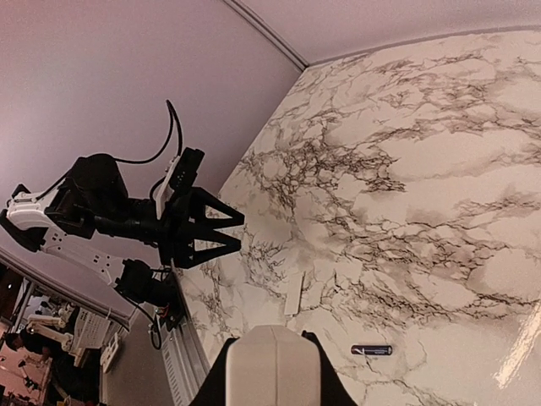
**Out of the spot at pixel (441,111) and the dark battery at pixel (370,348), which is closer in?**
The dark battery at pixel (370,348)

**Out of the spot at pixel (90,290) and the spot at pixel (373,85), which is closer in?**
The spot at pixel (373,85)

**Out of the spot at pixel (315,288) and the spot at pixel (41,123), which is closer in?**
The spot at pixel (315,288)

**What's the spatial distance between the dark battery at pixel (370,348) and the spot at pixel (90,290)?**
85.4 cm

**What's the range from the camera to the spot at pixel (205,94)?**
80.0 cm

